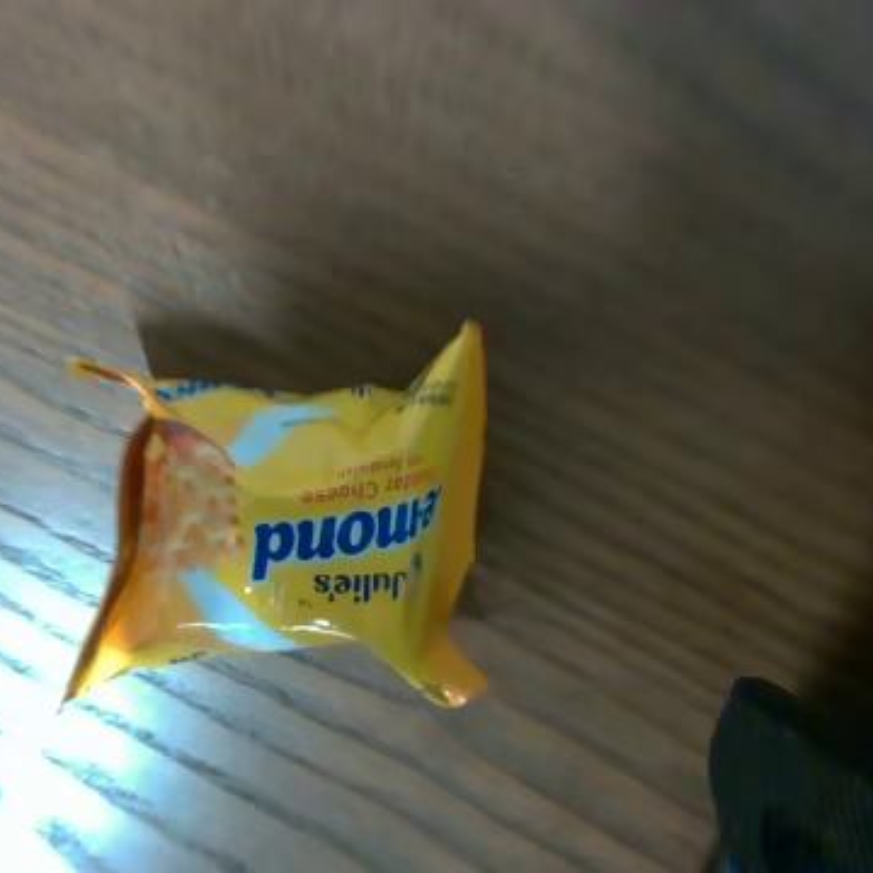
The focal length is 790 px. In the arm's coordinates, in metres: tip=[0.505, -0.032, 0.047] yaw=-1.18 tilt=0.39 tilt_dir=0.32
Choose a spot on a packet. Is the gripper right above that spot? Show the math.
Packet: pixel (297, 495)
Where the gripper would land: (327, 659)
Offset right in the picture ≈ -0.005 m
Offset up in the picture ≈ 0.024 m
Picture right, in the arm's axes = (cos(yaw), sin(yaw)) = (cos(-1.18), sin(-1.18)) = (0.381, -0.925)
Picture up, in the arm's axes = (-sin(yaw), cos(yaw)) = (0.925, 0.381)
Move = offset right · picture right + offset up · picture up = -0.005 · (0.381, -0.925) + 0.024 · (0.925, 0.381) = (0.020, 0.014) m
Target = tip + move = (0.505, -0.032) + (0.020, 0.014) = (0.525, -0.018) m
Distance to move = √(0.020² + 0.014²) = 0.024 m
Lined up (within 0.02 m)? 0.024 ≥ 0.02, so no
